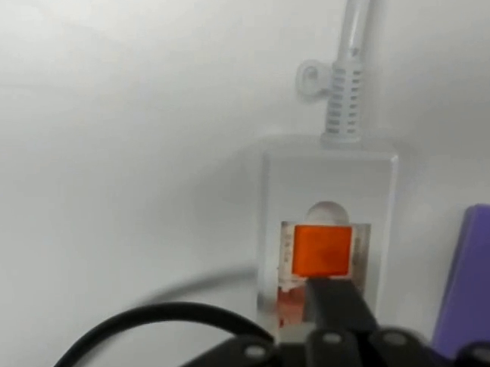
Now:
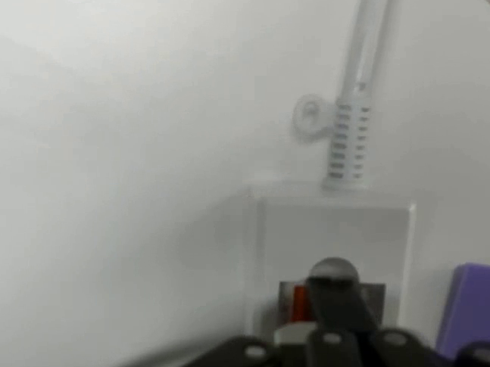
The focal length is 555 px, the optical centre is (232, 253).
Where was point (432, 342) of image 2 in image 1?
[446, 274]
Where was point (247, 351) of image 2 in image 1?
on the gripper
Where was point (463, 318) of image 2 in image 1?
[474, 252]
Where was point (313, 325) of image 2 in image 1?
on the gripper
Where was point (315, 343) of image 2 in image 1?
on the gripper
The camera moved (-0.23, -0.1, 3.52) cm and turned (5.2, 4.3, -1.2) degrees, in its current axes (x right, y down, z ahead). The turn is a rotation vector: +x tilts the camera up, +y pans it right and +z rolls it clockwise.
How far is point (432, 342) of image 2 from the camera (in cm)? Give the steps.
Same point in image 1: (446, 274)
Lens distortion: small
Without the rotation = (446, 274) rotated by (-5.2, -4.3, 1.2) degrees = (400, 328)
Disparity in x = 400 - 432 = -32 px
Pixels from centre = 400 - 232 = 168 px
Depth = (focal length × move right - pixels from centre × move ahead) / disparity = (555 × (-0.23) - 168 × 3.52) / (-32) = (-127.65 - 591.36) / (-32) = -719.01 / (-32) = 22.5 cm
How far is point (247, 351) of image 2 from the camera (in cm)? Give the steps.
Same point in image 1: it moves with the camera, so can't triangulate
Depth by eye ≈ 11.9 cm
